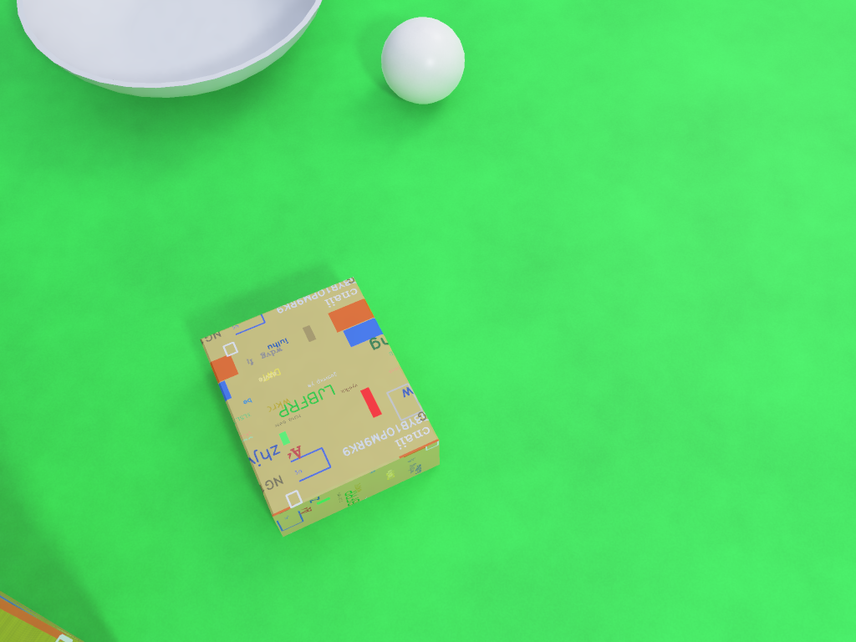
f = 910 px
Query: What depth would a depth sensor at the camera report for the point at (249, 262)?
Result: It's about 43.4 centimetres away.
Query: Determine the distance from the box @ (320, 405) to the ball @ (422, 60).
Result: Best guess: 18.5 centimetres.
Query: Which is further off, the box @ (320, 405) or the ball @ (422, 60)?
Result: That's the ball.
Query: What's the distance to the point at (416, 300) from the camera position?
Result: Depth: 42.2 centimetres.
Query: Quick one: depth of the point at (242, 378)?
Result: It's about 37.3 centimetres away.
